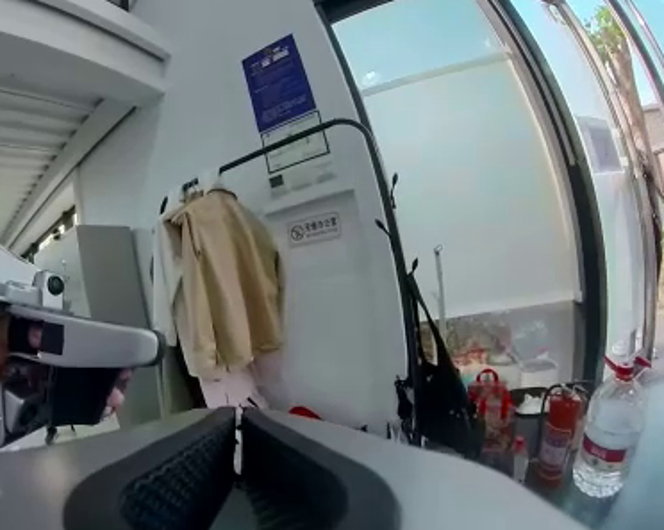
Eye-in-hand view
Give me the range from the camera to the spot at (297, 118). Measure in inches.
Maybe 47.4 inches.
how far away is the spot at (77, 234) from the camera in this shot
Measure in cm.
It's 115.7 centimetres away.
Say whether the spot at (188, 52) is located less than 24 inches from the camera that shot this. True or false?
False
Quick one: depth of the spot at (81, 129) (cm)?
158.0 centimetres.
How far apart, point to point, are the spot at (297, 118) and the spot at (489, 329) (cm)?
Close to 144.6 centimetres.
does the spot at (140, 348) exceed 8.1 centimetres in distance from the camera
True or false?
True
